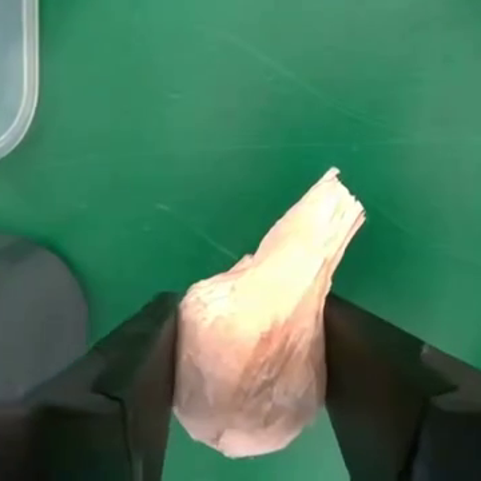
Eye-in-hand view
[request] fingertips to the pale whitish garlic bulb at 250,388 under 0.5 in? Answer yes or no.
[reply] No.
